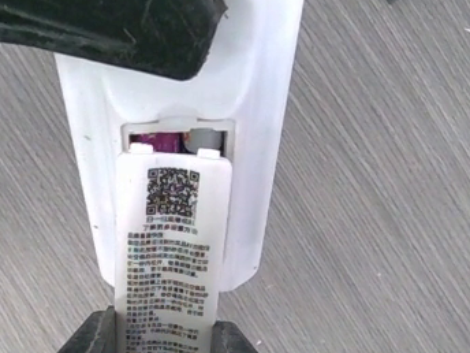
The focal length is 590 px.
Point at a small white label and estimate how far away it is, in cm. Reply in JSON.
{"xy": [174, 186], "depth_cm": 12.1}
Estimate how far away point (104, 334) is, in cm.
12.8
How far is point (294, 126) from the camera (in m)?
0.332
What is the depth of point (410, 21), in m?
0.331
